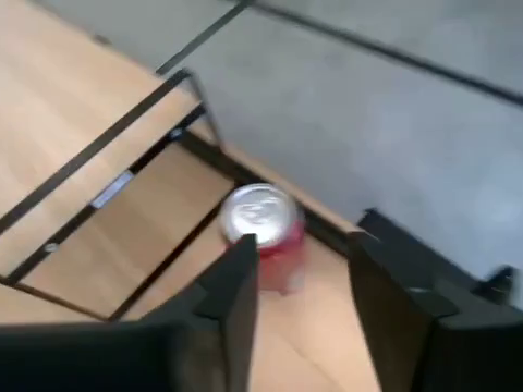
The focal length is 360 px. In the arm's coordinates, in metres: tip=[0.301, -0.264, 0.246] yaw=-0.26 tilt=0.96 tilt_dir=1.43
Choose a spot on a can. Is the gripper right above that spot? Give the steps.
Can: pixel (260, 211)
Spot straight below the gripper: (324, 370)
Error right in the image ~ -0.036 m
Error up in the image ~ 0.092 m
Image right, in the arm's axes = (cos(yaw), sin(yaw)) = (cos(-0.26), sin(-0.26)) = (0.966, -0.257)
Image up, in the arm's axes = (-sin(yaw), cos(yaw)) = (0.257, 0.966)
Move = error right * image right + error up * image up = -0.036 * (0.966, -0.257) + 0.092 * (0.257, 0.966) = (-0.011, 0.098) m
New position = tip + move = (0.301, -0.264) + (-0.011, 0.098) = (0.290, -0.166) m
Distance to move = sqrt((-0.011)**2 + 0.098**2) = 0.099 m
Lined up (within 0.02 m)? 0.099 >= 0.02, so no
